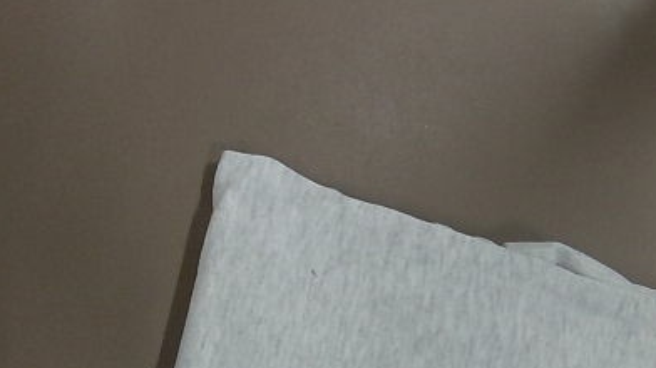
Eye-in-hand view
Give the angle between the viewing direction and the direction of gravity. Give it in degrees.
34
